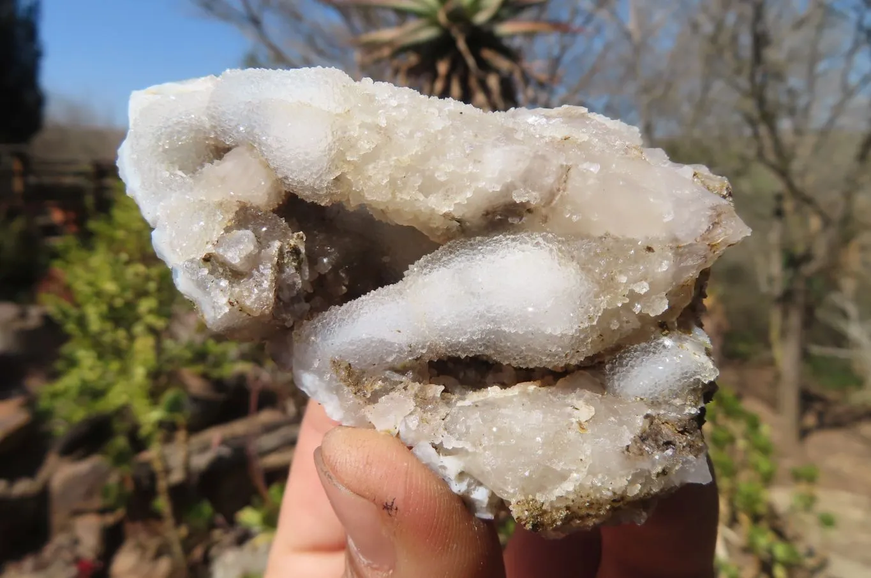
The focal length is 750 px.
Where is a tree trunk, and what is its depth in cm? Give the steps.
Position in the image: (792, 359)
Edges: (789, 443), (794, 281)
Apparent size = sqrt((794 - 789)^2 + (443 - 281)^2) = 162 px
Real size ≈ 84.4 cm
Depth = focal length * real size / apparent size = 750 * 84.4 / 162 = 390.7 cm
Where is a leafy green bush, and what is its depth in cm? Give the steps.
Position in the image: (122, 332)
Edges: (119, 193), (127, 457)
Apparent size = sqrt((127 - 119)^2 + (457 - 193)^2) = 264 px
Real size ≈ 77.0 cm
Depth = focal length * real size / apparent size = 750 * 77.0 / 264 = 218.8 cm
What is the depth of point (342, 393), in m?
0.707
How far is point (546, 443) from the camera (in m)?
0.634
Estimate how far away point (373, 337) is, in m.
0.684
